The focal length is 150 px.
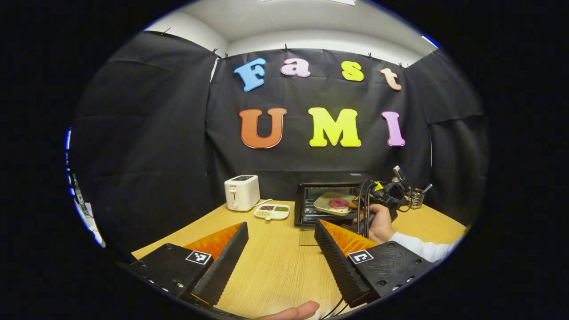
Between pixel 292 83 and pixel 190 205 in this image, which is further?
pixel 292 83

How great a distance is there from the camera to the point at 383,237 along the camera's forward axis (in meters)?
0.20

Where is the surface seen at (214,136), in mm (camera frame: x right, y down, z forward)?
(-435, -196, 821)

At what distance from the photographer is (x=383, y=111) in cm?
73.7

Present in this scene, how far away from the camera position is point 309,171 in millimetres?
817

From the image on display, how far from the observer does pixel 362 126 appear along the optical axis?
782 millimetres

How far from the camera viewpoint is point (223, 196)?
903 millimetres

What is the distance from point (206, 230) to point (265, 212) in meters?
0.26

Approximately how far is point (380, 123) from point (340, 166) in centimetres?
44.8

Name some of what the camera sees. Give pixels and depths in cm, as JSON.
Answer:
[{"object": "snack tray", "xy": [272, 211], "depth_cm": 56.9}, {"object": "toaster", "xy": [242, 192], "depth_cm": 58.0}, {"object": "oven", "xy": [309, 208], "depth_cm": 50.9}, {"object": "desk", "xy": [275, 266], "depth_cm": 25.4}]

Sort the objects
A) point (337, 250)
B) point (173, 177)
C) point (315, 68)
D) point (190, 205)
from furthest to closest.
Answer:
point (315, 68) → point (190, 205) → point (173, 177) → point (337, 250)

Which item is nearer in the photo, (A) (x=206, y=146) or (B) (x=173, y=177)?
(B) (x=173, y=177)

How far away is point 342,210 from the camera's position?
17.65 inches

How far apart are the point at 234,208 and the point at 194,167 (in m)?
0.41

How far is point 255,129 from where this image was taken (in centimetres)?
85.0

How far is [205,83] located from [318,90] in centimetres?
79.5

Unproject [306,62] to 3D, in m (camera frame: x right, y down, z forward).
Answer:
(0.176, -0.849, 0.795)

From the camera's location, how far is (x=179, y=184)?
642mm
